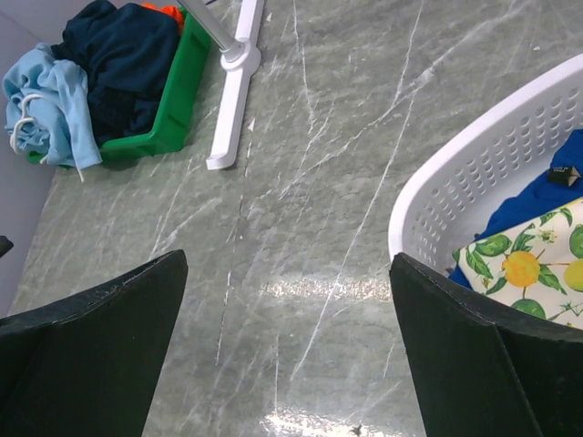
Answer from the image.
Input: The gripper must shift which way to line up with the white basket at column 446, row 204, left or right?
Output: Right.
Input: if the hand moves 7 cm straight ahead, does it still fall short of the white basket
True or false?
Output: True.
